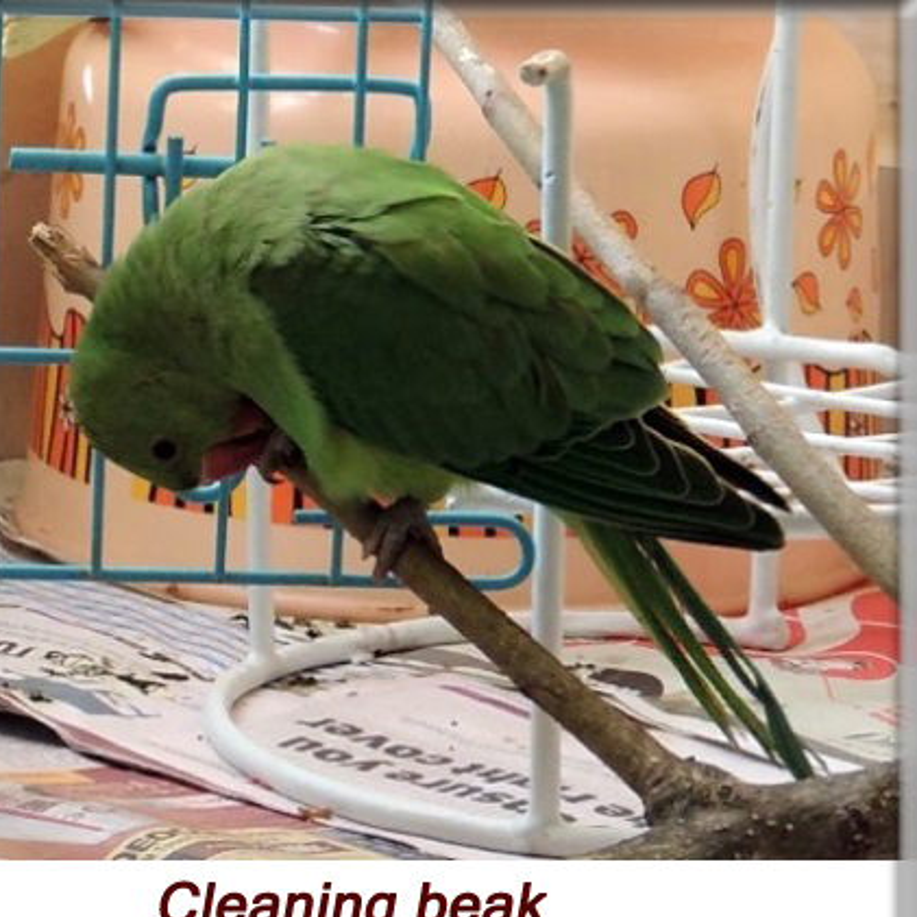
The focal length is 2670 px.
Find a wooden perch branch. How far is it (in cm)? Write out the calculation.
Pixel: (593, 722)
Edges: (31, 238), (894, 852)
Apparent size = √((894 - 31)² + (852 - 238)²) = 1059 px
Real size ≈ 29.0 cm
Depth = focal length · real size / apparent size = 2670 · 29.0 / 1059 = 73.1 cm
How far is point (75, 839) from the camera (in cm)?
96.1
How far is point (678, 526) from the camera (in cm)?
77.8
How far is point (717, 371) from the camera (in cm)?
81.8
